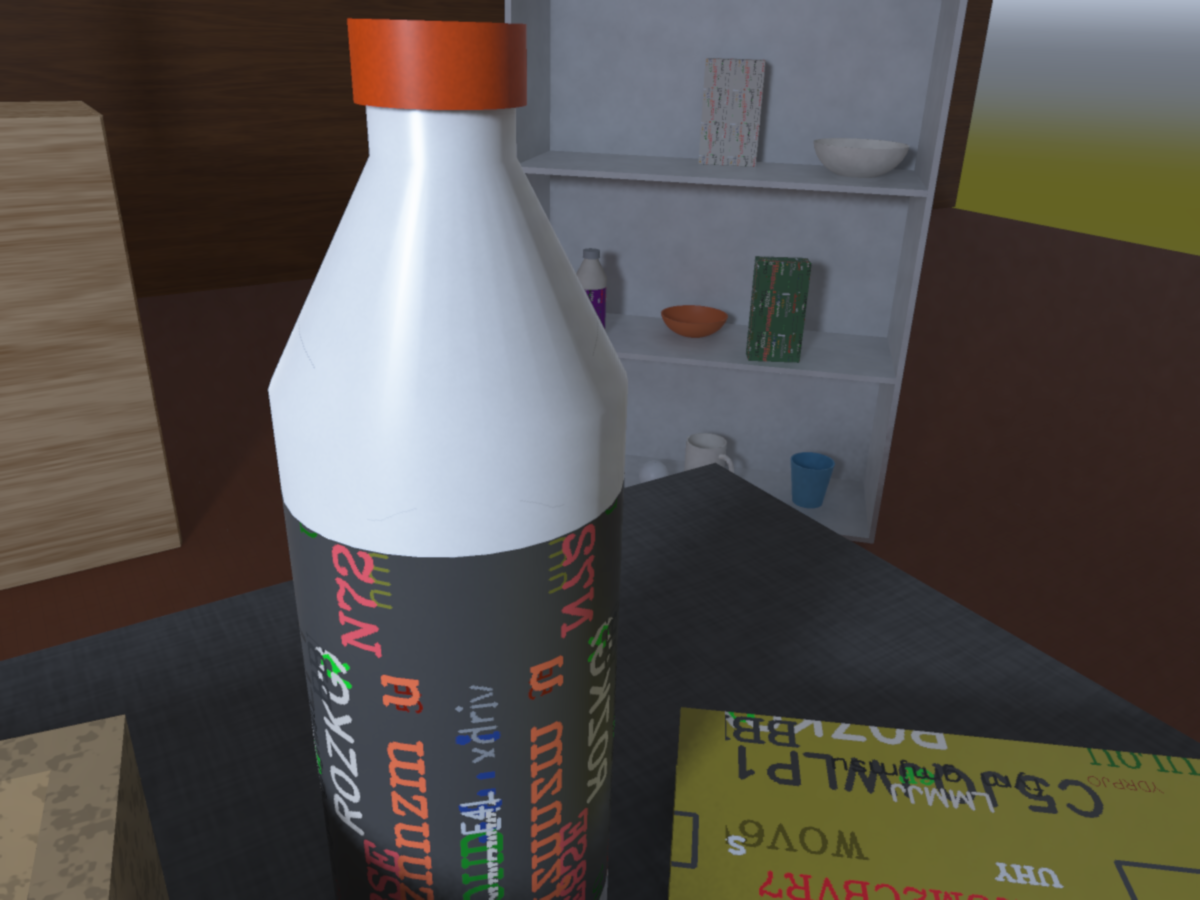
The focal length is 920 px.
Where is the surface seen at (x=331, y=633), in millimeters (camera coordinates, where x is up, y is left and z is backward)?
(-35, 51, -175)

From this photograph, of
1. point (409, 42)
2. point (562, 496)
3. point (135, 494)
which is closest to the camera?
point (409, 42)

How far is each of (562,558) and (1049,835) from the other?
0.530ft

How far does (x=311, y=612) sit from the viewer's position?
0.587ft

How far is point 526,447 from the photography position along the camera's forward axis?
6.16 inches

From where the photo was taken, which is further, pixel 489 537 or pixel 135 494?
pixel 135 494

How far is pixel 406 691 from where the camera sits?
17.3cm

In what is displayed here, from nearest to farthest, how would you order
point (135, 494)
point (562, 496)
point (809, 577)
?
point (562, 496) → point (809, 577) → point (135, 494)

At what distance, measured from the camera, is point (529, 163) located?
5.040 ft

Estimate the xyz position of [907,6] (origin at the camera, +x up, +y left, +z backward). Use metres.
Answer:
(0.717, -0.497, -1.490)

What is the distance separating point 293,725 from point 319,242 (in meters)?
3.096

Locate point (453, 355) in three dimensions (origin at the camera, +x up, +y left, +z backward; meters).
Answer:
(0.016, 0.024, -0.153)

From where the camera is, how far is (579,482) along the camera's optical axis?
0.167 metres

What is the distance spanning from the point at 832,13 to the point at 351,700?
5.251 feet

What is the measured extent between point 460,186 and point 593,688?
4.08 inches

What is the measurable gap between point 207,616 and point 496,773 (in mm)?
216

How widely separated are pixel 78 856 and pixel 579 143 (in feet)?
5.423

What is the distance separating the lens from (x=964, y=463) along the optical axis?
1.949 m

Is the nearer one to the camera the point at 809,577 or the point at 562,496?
the point at 562,496

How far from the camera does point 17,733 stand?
295mm

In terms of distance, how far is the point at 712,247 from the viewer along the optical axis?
5.619ft

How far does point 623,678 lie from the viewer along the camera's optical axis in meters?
0.328
